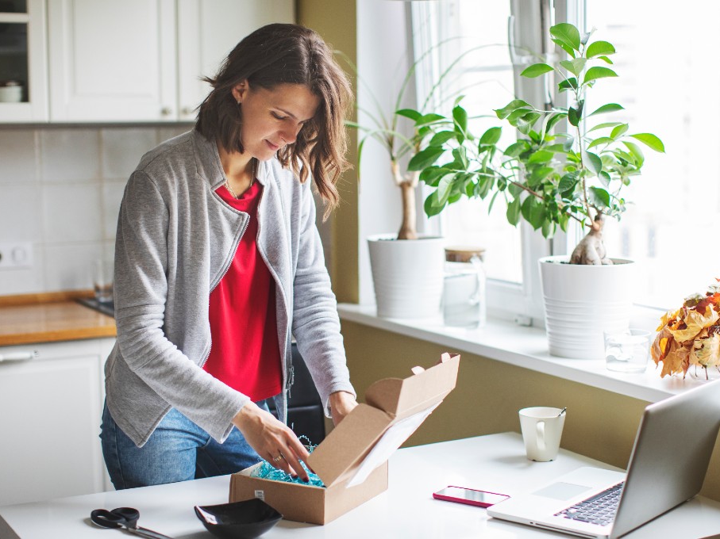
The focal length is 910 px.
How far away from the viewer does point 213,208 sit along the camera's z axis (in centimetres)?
167

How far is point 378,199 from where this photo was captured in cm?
281

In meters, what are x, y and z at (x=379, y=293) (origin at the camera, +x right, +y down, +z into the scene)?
(0.05, 0.07, 2.54)

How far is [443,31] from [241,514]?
170 centimetres

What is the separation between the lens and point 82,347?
259cm

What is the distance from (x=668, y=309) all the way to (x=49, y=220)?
6.85 ft

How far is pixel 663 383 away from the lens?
1.67 metres

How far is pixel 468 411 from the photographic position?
2.28 metres

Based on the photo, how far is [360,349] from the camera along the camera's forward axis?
2740mm

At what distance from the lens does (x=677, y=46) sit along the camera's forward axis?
1.91 metres

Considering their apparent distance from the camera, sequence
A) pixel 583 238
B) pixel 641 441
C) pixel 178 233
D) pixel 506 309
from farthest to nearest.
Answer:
pixel 506 309, pixel 583 238, pixel 178 233, pixel 641 441

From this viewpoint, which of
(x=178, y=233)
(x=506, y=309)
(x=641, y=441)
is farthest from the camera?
(x=506, y=309)

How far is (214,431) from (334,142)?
59 cm

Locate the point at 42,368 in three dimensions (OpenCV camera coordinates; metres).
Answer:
(-0.89, 0.28, 2.54)

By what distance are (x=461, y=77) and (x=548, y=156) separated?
764 millimetres

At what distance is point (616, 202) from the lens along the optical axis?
1.93m

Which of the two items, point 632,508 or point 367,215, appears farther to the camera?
point 367,215

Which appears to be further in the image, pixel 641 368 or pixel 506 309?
pixel 506 309

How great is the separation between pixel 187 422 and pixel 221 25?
163 centimetres

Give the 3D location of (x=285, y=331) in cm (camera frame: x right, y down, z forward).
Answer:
(-15, 12, 179)

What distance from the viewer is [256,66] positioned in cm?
162

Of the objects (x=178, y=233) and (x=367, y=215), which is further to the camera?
(x=367, y=215)

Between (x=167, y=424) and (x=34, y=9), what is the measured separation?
1575mm
